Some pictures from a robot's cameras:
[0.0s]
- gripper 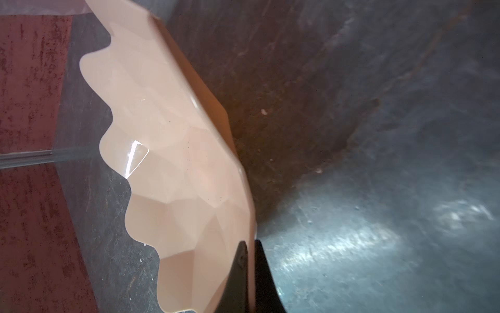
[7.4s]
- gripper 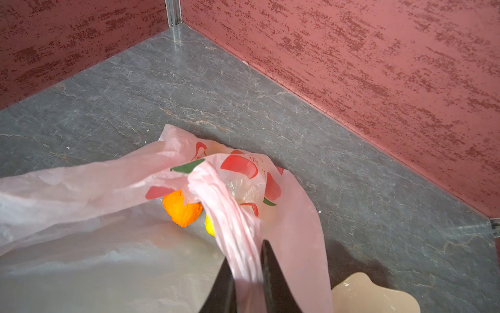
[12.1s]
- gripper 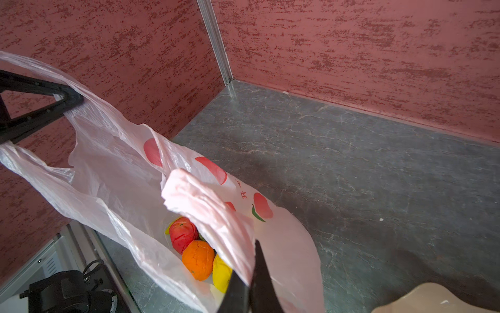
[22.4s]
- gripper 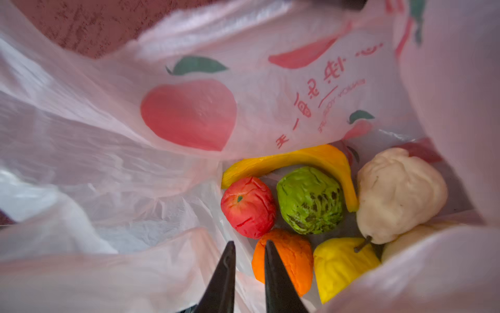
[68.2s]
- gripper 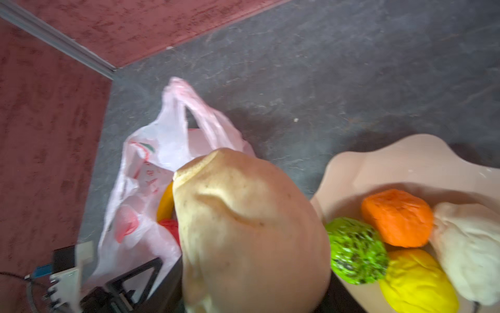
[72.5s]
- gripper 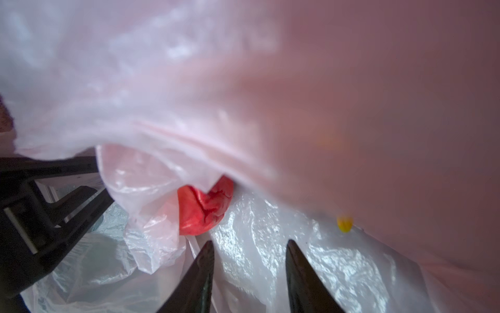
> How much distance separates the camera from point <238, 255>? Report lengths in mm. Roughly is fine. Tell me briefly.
About 163 millimetres.
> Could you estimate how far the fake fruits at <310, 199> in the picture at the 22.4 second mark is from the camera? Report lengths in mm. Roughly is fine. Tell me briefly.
175 millimetres from the camera.
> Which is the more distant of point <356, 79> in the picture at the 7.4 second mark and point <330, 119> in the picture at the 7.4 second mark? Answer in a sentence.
Point <330, 119> in the picture at the 7.4 second mark is further away.
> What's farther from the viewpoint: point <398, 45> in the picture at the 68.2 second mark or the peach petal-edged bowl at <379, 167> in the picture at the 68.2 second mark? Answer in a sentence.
Point <398, 45> in the picture at the 68.2 second mark, it's more distant.
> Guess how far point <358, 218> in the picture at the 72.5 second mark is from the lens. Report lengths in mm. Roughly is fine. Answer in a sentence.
Its depth is about 126 millimetres.
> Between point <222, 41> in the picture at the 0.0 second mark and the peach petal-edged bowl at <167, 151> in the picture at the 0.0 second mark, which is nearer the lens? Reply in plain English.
Looks like point <222, 41> in the picture at the 0.0 second mark.
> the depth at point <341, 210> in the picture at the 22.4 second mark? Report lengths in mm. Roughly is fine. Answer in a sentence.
Its depth is about 185 millimetres.
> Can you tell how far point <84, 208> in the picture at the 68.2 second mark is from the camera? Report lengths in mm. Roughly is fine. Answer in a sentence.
It's roughly 598 millimetres from the lens.
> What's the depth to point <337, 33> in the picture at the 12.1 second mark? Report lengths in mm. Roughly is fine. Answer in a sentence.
Point <337, 33> in the picture at the 12.1 second mark sits about 457 millimetres away.
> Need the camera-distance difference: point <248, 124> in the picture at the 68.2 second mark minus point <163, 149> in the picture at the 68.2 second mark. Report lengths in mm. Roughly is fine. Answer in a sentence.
Point <248, 124> in the picture at the 68.2 second mark is farther by 106 millimetres.
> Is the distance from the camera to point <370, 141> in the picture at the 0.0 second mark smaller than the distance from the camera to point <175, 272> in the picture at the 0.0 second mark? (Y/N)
Y.
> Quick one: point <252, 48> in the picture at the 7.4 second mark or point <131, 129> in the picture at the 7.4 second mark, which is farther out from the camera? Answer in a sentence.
It's point <252, 48> in the picture at the 7.4 second mark.
